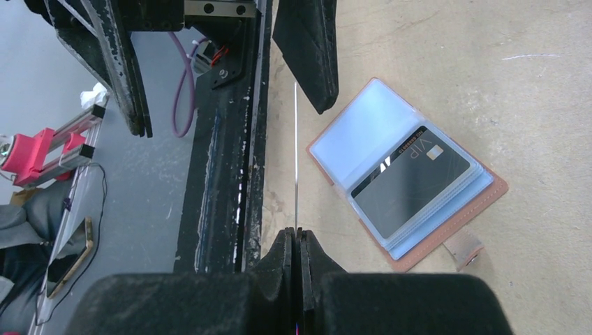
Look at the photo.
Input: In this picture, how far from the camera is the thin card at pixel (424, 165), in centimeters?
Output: 23.9 cm
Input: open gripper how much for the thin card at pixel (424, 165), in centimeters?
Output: 5.2 cm
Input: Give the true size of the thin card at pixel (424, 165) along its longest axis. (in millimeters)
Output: 85 mm
